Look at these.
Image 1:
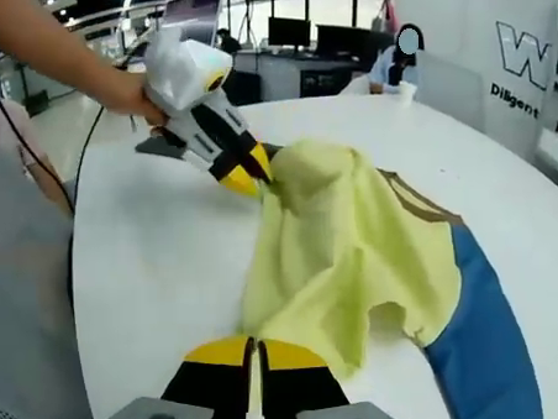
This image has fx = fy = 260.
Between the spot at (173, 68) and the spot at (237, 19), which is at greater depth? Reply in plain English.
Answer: Between the spot at (173, 68) and the spot at (237, 19), the object deeper in the scene is the spot at (237, 19).
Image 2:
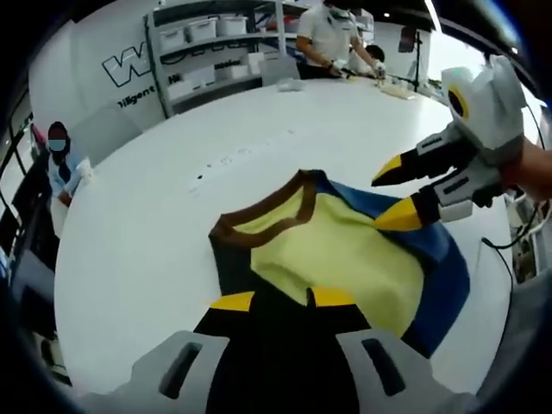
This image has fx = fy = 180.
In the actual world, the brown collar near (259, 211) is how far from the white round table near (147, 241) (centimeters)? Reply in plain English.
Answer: The white round table near (147, 241) lies at a distance from the brown collar near (259, 211) of about 17.3 centimeters.
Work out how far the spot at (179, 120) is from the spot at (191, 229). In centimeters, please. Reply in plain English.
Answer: The estimated distance from the spot at (191, 229) to the spot at (179, 120) is 60.2 centimeters.
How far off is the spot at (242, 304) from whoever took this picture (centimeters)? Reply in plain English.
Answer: The spot at (242, 304) sits 8.2 centimeters from the camera.
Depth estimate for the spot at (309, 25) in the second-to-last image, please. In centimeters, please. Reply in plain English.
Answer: Measured from the camera, the spot at (309, 25) in the second-to-last image is 252.1 centimeters away.
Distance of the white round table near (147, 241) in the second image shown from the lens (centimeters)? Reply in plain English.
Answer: Judging by eye, the white round table near (147, 241) in the second image shown is 21.1 centimeters from the camera.
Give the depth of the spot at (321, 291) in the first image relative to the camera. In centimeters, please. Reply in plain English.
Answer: The depth of the spot at (321, 291) in the first image is 17.9 centimeters.
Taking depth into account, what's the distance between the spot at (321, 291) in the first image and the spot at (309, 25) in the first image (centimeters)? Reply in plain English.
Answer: Measured point to point, the spot at (321, 291) in the first image and the spot at (309, 25) in the first image are 325.2 centimeters apart.
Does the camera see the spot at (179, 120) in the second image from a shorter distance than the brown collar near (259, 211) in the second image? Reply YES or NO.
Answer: NO
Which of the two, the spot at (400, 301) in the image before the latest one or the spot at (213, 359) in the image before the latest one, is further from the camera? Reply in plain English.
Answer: Ranking the spot at (400, 301) in the image before the latest one and the spot at (213, 359) in the image before the latest one by depth, the farther comes out as the spot at (400, 301) in the image before the latest one.
